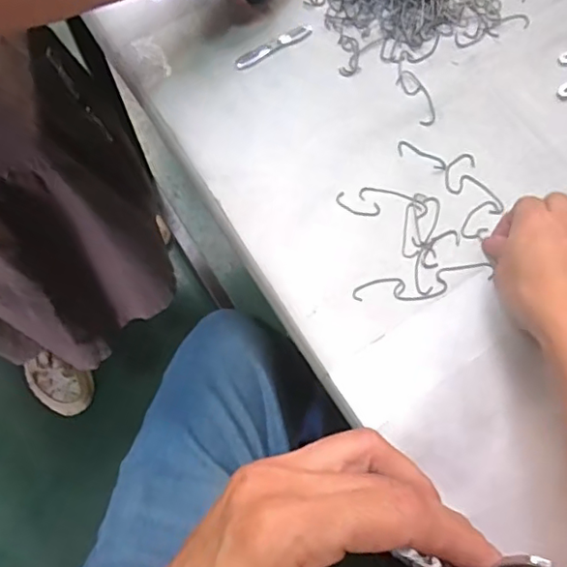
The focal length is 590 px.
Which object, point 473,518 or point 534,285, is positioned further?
point 473,518

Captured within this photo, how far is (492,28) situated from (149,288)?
1.885ft

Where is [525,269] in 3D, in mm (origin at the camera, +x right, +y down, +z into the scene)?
(138, -8, 334)

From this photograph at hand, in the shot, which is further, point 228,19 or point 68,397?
point 68,397

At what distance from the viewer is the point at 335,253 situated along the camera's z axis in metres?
0.416

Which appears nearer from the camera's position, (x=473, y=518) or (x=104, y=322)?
(x=473, y=518)

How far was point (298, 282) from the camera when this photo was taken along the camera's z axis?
0.408 m

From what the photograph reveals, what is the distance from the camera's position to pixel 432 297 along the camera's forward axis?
40.6cm

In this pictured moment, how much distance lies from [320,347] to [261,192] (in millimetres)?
122

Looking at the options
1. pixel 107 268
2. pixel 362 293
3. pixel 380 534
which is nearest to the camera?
pixel 380 534

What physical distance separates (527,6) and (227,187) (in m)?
0.295

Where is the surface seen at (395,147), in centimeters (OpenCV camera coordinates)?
(8.4, -10.2, 44.3)

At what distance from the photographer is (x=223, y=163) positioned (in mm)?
436

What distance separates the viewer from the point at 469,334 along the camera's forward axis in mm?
395

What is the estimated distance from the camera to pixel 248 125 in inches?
17.76

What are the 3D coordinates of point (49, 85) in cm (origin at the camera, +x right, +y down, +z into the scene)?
(-22.1, -18.7, 55.7)

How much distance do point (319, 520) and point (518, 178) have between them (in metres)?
0.339

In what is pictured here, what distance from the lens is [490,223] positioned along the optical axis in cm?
42.3

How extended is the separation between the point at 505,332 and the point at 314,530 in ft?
0.866

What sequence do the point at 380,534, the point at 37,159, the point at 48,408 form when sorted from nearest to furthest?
the point at 380,534, the point at 37,159, the point at 48,408

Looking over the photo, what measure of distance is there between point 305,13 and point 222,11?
6.9cm

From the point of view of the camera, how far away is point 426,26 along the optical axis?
18.64 inches

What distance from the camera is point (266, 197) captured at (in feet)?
1.403
